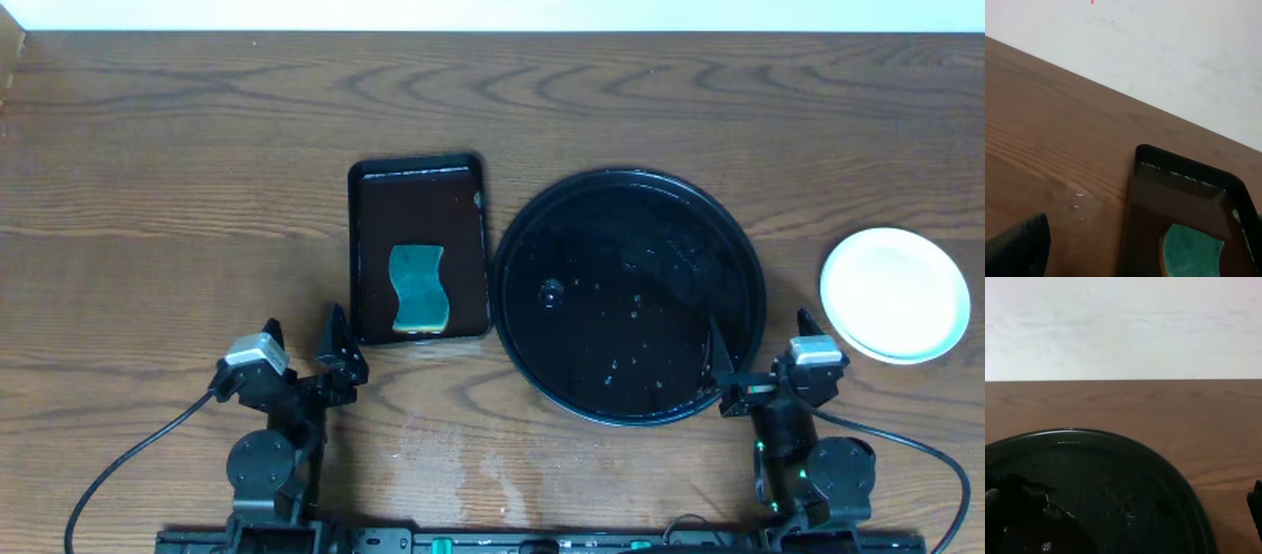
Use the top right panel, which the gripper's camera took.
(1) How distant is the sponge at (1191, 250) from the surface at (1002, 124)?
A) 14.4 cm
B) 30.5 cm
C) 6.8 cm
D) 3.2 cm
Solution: B
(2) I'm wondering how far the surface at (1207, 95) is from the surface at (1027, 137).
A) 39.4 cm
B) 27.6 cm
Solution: A
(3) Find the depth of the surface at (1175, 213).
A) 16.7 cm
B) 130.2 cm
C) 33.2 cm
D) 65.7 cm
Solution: C
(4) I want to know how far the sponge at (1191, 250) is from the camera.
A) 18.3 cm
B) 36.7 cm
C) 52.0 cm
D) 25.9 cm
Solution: D
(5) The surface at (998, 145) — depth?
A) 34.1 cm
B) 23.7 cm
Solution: A
